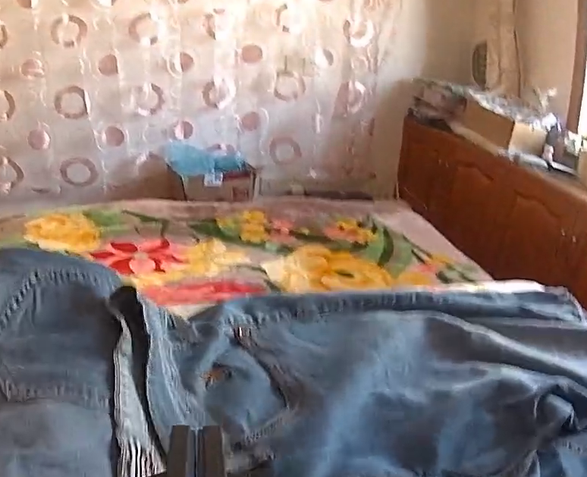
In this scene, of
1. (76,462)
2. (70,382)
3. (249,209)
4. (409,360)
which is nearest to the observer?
(76,462)

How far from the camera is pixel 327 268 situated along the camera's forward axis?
114.9cm

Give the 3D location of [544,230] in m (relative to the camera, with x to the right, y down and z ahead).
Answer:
(0.912, -0.071, 1.530)

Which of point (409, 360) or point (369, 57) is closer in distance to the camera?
point (409, 360)

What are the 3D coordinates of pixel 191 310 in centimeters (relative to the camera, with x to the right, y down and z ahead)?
(-9.9, 6.9, 44.3)

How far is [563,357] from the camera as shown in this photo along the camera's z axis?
41.8 centimetres

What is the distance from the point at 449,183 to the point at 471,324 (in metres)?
1.740

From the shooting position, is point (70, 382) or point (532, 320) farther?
point (532, 320)

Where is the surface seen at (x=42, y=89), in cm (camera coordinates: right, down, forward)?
(-97.3, -65.6, 165.0)

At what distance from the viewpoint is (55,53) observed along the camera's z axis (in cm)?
161.9

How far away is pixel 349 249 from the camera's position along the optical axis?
1.260 m

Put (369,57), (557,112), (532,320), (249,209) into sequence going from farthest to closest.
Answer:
(369,57), (557,112), (249,209), (532,320)

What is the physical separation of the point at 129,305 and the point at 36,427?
0.407 feet

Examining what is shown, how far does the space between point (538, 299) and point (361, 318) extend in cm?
29.6

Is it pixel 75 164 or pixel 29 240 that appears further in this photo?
pixel 75 164

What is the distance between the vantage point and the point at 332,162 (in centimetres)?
220.5

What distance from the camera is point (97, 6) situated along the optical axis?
160.8cm

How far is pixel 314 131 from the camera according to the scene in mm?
2123

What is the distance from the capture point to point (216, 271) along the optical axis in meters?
1.075

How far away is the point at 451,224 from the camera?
203.2cm

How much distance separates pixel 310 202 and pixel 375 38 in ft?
3.389

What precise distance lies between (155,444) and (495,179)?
1.794 meters

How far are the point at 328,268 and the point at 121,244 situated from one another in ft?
1.714
